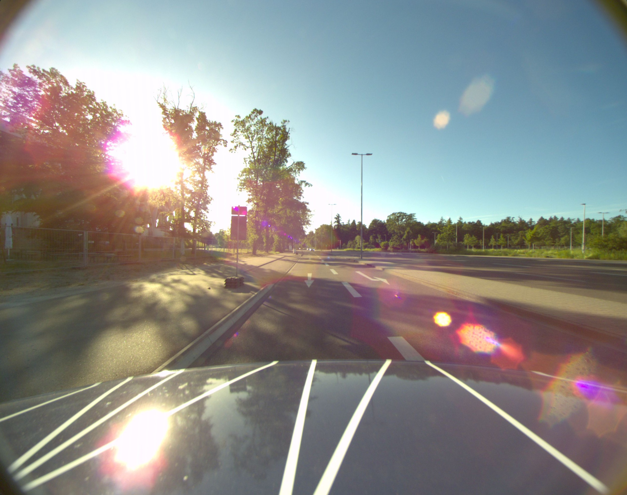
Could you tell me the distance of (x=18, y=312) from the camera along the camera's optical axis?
5.03m

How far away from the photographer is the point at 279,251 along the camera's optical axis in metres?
50.0

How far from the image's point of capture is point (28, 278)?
9059 mm

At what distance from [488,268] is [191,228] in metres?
34.3

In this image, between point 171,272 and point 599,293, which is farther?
point 171,272

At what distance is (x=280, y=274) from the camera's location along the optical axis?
1406 cm

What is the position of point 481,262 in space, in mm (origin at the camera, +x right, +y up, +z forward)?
(15096, -1089, 19902)

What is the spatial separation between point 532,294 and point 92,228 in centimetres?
3572

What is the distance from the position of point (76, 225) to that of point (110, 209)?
3.73 metres

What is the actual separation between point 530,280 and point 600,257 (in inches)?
732

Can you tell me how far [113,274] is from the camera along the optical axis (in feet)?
35.3

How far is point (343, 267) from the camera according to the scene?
56.9 ft

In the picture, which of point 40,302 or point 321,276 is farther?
point 321,276

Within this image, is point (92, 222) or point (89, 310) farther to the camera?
point (92, 222)

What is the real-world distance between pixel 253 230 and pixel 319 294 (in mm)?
29096

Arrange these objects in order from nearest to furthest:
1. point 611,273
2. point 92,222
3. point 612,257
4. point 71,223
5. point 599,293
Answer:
point 599,293, point 611,273, point 612,257, point 71,223, point 92,222

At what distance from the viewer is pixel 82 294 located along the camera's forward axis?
269 inches

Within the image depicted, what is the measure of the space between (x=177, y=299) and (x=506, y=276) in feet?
46.2

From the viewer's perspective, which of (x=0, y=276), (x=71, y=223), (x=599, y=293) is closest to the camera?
(x=599, y=293)

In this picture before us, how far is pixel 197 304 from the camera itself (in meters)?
5.99

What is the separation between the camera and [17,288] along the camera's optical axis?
24.0 feet

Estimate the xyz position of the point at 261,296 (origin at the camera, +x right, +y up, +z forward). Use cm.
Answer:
(-179, -157, 738)

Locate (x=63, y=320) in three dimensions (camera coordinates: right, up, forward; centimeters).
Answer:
(-520, -146, 455)
